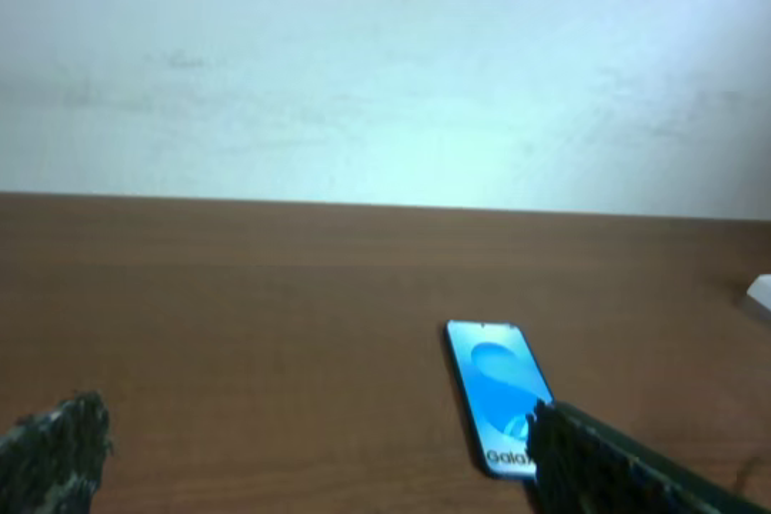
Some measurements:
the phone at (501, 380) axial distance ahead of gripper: 24cm
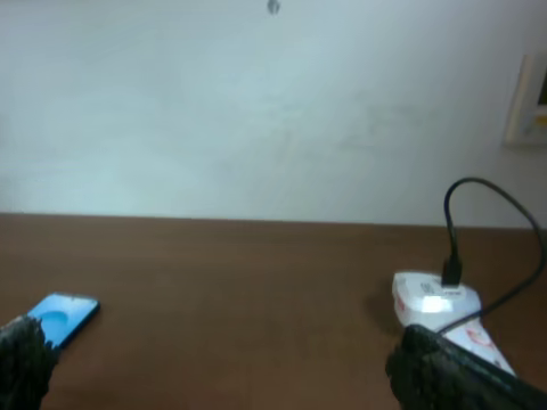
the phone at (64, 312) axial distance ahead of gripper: 26cm
